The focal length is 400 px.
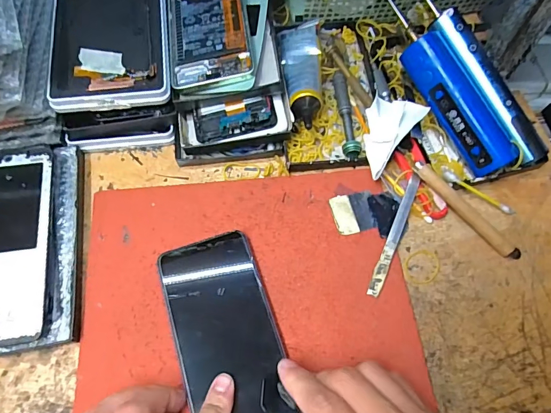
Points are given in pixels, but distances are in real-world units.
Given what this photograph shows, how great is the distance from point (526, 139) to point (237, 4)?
0.911 ft

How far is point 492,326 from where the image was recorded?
0.30m

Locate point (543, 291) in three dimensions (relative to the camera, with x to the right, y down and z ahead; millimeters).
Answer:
(212, 67, 314)

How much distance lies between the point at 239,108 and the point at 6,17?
17.8cm

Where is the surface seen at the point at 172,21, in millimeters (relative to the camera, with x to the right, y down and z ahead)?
(-95, -171, 366)

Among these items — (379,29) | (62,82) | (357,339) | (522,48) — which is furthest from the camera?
(379,29)

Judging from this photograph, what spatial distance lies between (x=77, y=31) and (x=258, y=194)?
21.7 cm

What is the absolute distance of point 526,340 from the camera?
299 millimetres

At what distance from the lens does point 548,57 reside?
0.49 meters

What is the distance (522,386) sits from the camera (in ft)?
0.94

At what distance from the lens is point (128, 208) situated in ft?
1.11

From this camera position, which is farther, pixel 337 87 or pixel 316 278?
pixel 337 87

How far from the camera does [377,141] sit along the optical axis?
34.7cm

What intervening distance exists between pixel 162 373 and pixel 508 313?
26.4cm

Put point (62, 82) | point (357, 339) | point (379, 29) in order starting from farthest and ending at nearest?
point (379, 29)
point (62, 82)
point (357, 339)

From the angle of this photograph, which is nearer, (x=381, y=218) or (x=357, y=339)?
(x=357, y=339)

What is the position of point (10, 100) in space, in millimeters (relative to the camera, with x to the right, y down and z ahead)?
(-198, -80, 296)

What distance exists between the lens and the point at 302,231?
33.2 cm

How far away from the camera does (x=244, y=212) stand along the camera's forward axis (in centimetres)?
33.9

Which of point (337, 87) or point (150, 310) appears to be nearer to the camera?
point (150, 310)

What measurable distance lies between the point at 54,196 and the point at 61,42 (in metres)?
0.13

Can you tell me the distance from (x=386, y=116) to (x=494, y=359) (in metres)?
0.21

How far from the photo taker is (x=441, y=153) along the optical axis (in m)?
0.36
